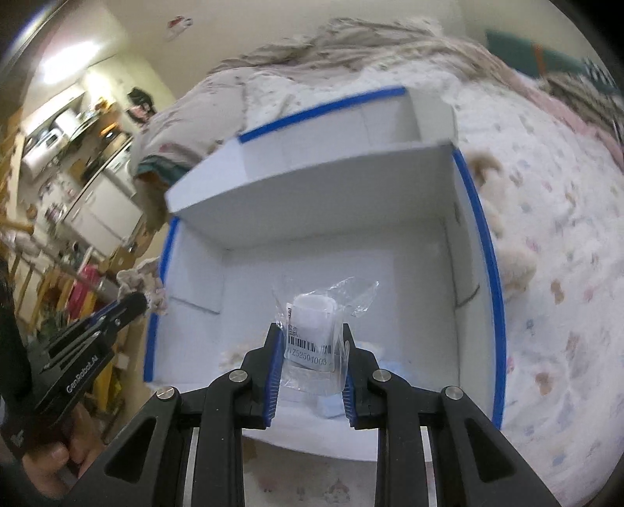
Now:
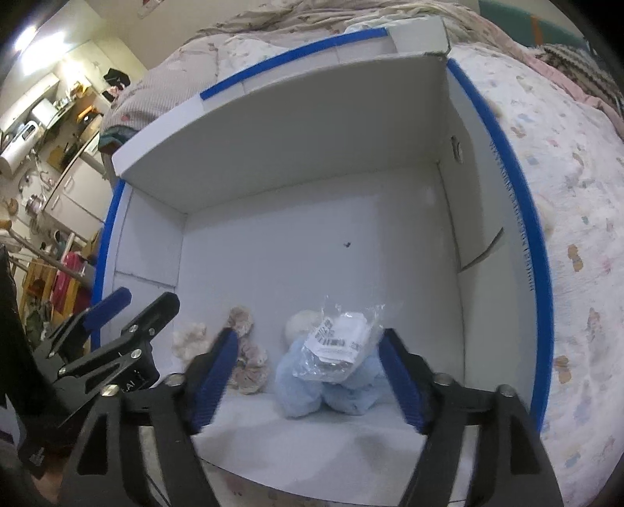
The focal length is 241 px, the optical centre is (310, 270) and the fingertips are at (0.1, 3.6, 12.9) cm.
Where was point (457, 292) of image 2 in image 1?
[454, 325]
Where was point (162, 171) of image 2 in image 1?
[216, 215]
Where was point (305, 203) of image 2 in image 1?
[333, 251]
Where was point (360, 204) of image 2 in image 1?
[379, 254]
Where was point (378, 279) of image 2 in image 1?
[390, 314]
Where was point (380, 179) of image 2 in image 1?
[396, 233]
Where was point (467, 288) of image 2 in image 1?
[461, 322]
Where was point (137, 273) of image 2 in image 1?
[188, 299]
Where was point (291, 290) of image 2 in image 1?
[318, 321]
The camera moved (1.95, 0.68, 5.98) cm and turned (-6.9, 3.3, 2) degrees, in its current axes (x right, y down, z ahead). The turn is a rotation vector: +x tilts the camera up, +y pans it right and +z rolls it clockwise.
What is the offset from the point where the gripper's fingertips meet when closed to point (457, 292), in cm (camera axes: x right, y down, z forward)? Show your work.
Same point in image 1: (454, 325)
Lens distortion: too large to triangulate
Depth by eye ~ 16.7 cm
Right of the camera ~ 11.9 cm
Down from the camera ~ 1.8 cm
From the fingertips = (right, down, depth) - fingertips = (11.9, 1.8, 16.7) - (0.1, 3.6, 12.9) = (11.8, -1.8, 3.8) cm
Would closing now pinch that exact spot? no
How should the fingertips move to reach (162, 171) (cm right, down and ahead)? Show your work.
Same point in image 1: (216, 215)
Lens distortion: too large to triangulate
Depth by eye ~ 20.5 cm
Right of the camera ~ -15.7 cm
Down from the camera ~ -10.6 cm
From the fingertips = (right, down, depth) - fingertips = (-15.7, -10.6, 20.5) - (0.1, 3.6, 12.9) = (-15.8, -14.2, 7.6) cm
Would closing now pinch that exact spot? no
